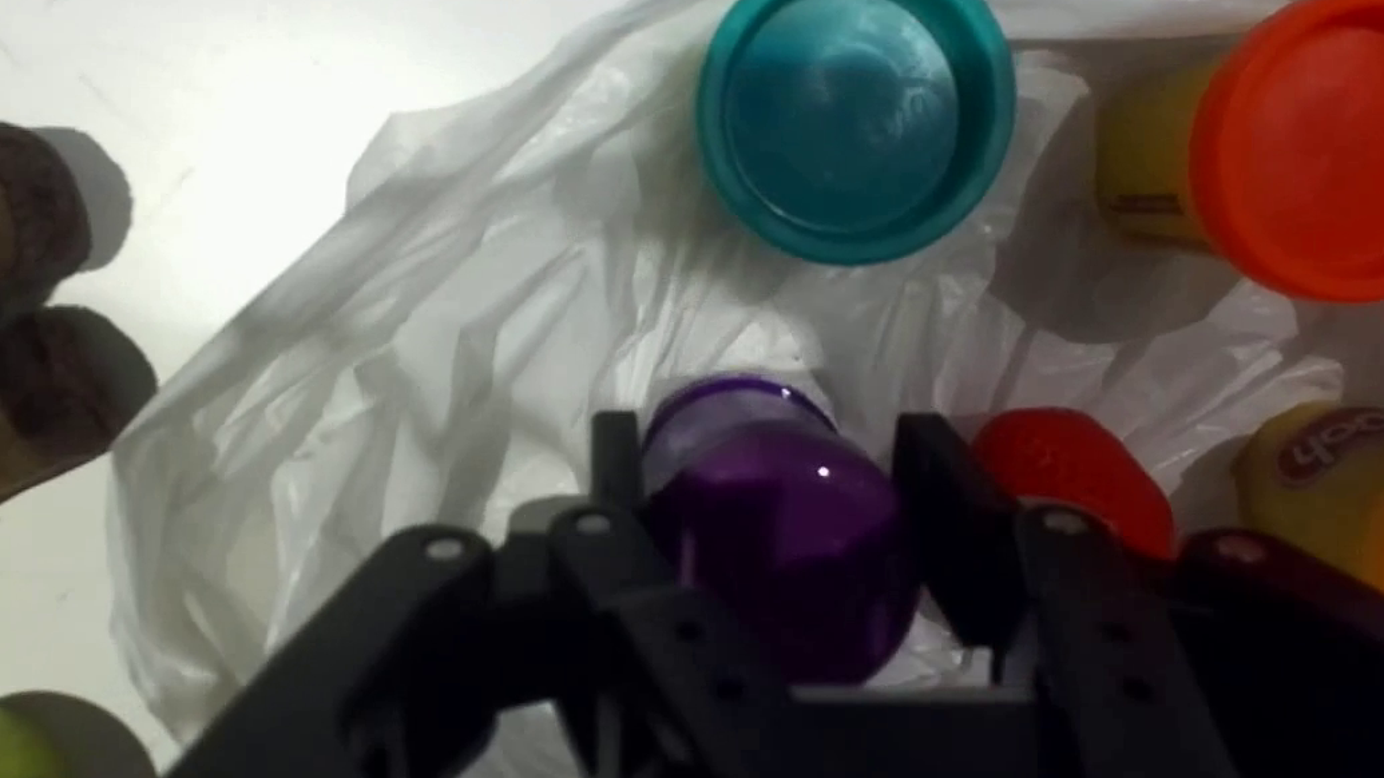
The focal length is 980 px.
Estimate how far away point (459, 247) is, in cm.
17.8
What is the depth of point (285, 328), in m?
0.171
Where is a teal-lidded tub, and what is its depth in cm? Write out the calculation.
Position in the image: (855, 99)
Opposite edges: (696, 103), (1014, 103)
Apparent span = 1014 - 696 = 318 px
Physical span ~ 5.1 cm
Distance from the camera = focal length * physical span / apparent span = 980 * 5.1 / 318 = 15.7 cm
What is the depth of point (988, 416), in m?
0.213
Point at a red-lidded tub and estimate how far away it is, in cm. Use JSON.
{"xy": [1331, 139], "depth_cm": 16.3}
